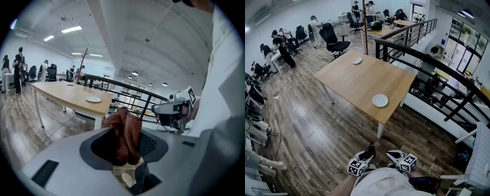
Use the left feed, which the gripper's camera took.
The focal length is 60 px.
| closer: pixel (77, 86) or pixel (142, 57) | pixel (77, 86) |
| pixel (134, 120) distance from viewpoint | 8 centimetres |
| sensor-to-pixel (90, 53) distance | 382 centimetres |
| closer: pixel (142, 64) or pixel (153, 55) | pixel (153, 55) |
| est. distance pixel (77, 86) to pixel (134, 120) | 120 centimetres |
